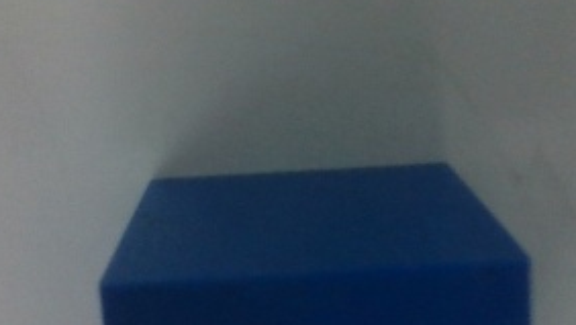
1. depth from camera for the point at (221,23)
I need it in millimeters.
About 148 millimetres.
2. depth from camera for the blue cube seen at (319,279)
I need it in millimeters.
About 105 millimetres.
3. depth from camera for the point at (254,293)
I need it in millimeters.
About 105 millimetres.
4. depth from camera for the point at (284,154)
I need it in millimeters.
About 153 millimetres.
